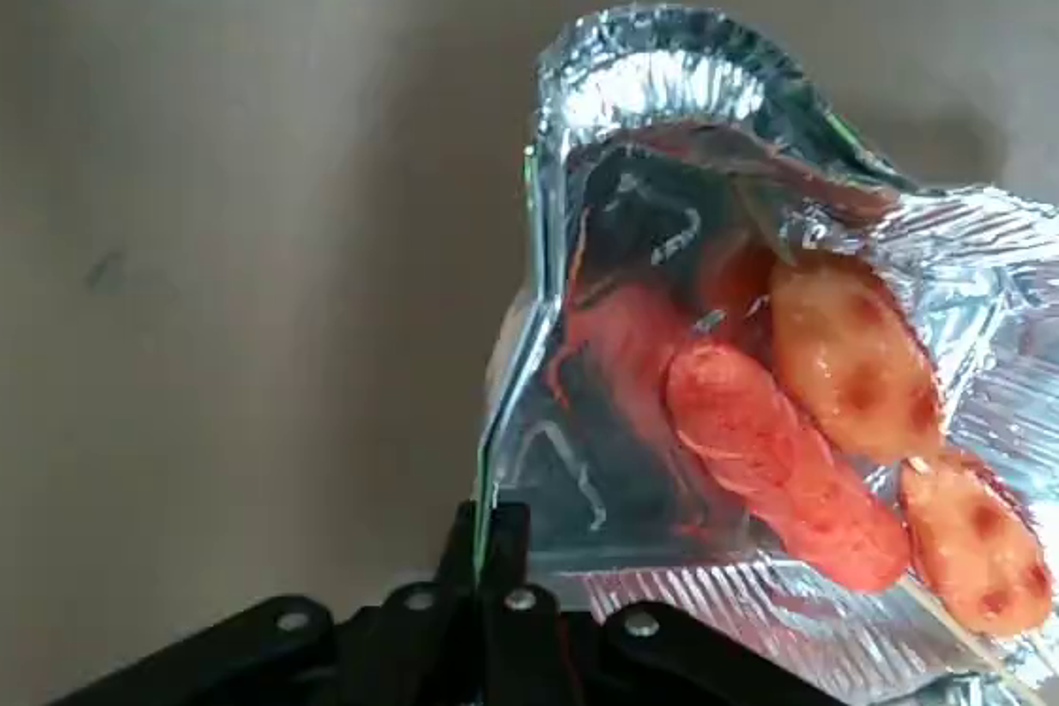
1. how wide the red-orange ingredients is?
About 2.3 cm
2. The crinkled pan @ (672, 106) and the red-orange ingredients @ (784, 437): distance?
About 7.6 cm
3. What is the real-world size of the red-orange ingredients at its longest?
About 7.1 cm
